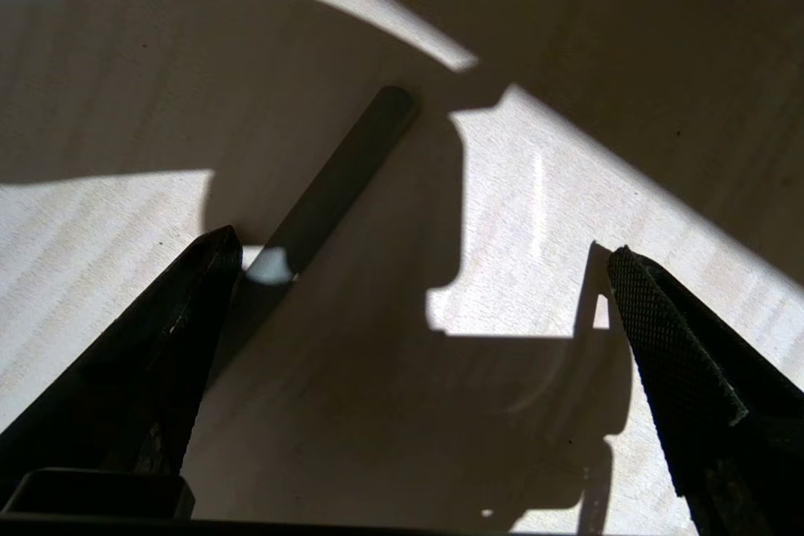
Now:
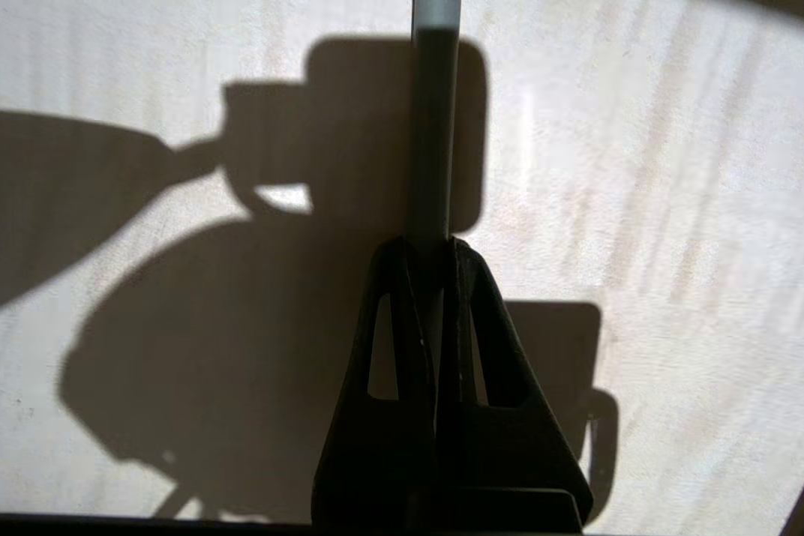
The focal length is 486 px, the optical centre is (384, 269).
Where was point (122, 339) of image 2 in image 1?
[250, 465]
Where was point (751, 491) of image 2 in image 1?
out of view
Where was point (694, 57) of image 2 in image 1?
out of view
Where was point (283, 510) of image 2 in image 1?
out of view
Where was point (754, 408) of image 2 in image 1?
out of view
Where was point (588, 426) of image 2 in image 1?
out of view
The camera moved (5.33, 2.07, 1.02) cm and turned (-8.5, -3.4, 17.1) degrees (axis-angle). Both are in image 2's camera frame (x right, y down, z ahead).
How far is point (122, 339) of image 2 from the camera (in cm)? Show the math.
In image 1: (250, 465)
Lens distortion: small
Without the rotation = (250, 465) rotated by (8.5, 3.4, -17.1) degrees = (335, 409)
Disparity in x = 335 - 122 = 213 px
Pixels from centre = 335 - 384 = -49 px
Depth = (focal length · move right - pixels from centre · move ahead) / disparity = (486 · 5.33 - (-49) · 1.02) / 213 = (2590.38 - (-49.98)) / 213 = 2640.36 / 213 = 12.4 cm
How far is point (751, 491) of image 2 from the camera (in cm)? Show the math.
In image 1: out of view, so can't triangulate
Depth by eye ≈ 14.1 cm
